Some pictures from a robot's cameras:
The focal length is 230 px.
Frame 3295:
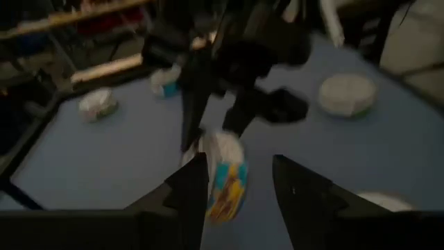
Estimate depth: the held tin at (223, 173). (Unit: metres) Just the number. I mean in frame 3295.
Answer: 0.17
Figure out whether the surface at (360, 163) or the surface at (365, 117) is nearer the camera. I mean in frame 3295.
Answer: surface at (360, 163)
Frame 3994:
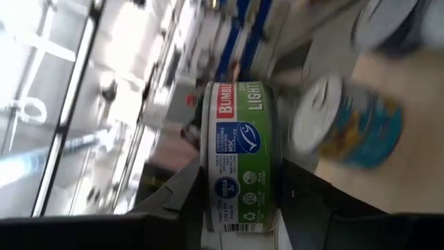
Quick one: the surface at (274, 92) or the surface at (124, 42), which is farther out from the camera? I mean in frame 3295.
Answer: surface at (124, 42)
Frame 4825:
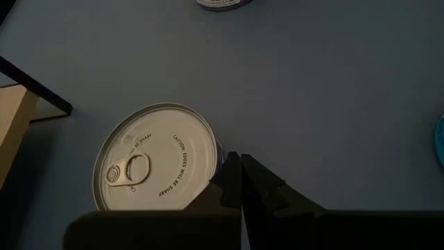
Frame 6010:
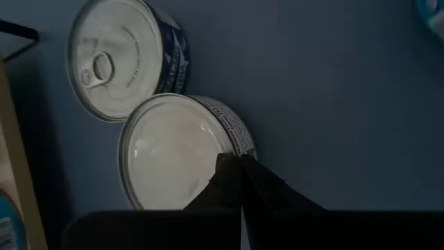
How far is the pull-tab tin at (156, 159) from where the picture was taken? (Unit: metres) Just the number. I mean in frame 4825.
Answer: 0.15
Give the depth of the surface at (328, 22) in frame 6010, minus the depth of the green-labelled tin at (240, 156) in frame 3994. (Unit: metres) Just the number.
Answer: 0.04
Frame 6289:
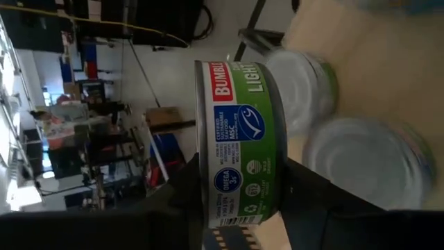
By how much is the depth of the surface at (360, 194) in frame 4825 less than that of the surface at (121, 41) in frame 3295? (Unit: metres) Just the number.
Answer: 3.30
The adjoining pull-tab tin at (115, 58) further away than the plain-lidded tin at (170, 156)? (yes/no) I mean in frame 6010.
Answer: Yes
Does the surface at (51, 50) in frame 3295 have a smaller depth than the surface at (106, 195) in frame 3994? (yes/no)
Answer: Yes
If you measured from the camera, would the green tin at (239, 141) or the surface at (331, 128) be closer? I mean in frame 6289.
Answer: green tin at (239, 141)
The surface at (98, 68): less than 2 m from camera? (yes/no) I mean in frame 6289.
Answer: No
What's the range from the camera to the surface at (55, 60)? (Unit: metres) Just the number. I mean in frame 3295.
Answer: 3.10
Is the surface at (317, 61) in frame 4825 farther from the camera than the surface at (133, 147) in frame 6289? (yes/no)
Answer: No
